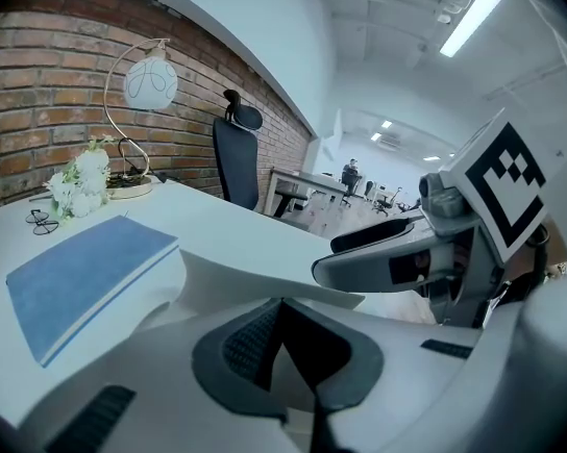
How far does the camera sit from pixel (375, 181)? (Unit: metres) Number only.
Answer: 4.45
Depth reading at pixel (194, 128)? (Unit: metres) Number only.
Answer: 0.64
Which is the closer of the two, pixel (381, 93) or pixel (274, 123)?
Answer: pixel (274, 123)
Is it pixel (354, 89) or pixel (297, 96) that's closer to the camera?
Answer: pixel (297, 96)
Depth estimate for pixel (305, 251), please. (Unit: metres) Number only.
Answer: 0.28
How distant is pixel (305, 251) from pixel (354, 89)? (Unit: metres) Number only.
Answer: 3.19
